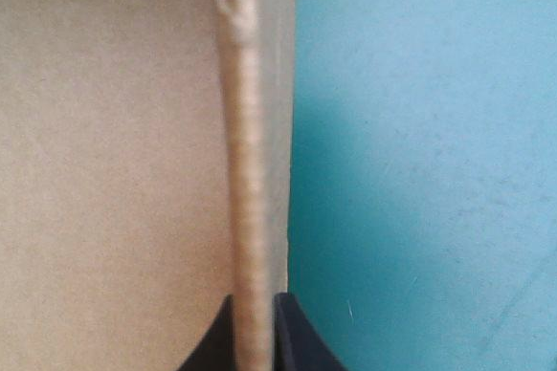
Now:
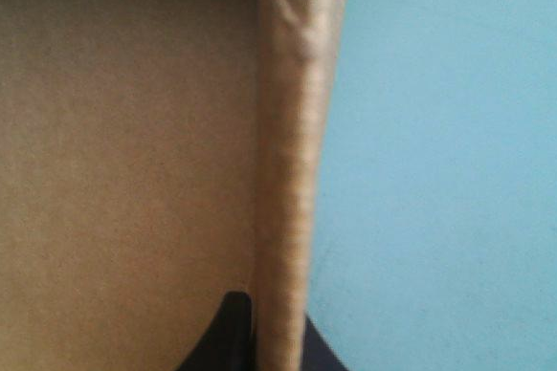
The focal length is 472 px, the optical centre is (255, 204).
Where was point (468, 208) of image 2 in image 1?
[396, 50]
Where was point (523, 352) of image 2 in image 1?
[477, 254]
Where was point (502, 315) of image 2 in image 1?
[446, 204]
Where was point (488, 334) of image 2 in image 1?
[424, 233]
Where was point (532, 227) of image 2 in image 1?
[499, 61]
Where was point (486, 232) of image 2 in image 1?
[423, 83]
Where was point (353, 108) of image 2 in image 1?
out of view
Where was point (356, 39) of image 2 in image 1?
out of view
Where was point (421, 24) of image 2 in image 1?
out of view
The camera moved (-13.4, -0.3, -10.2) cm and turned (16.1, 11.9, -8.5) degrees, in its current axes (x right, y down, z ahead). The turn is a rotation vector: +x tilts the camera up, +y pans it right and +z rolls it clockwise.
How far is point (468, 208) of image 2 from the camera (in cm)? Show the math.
Same point in image 1: (396, 50)
Lens distortion: small
With the camera's turn undone = (396, 50) rotated by (-16.1, -11.9, 8.5) degrees = (300, 204)
Parallax in x = 300 - 468 = -168 px
Pixels from centre = 300 - 255 = 45 px
Depth = (focal length * move right - pixels from centre * move ahead) / parallax = (472 * (-13.4) - 45 * (-10.2)) / (-168) = (-6324.8 - (-459)) / (-168) = -5865.8 / (-168) = 34.9 cm
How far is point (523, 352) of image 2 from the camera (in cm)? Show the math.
Same point in image 1: (477, 254)
Lens distortion: small
With the camera's turn undone = (477, 254) rotated by (-16.1, -11.9, 8.5) degrees = (359, 413)
Parallax in x = 359 - 523 = -164 px
Pixels from centre = 359 - 255 = 104 px
Depth = (focal length * move right - pixels from centre * move ahead) / parallax = (472 * (-13.4) - 104 * (-10.2)) / (-164) = (-6324.8 - (-1060.8)) / (-164) = -5264 / (-164) = 32.1 cm
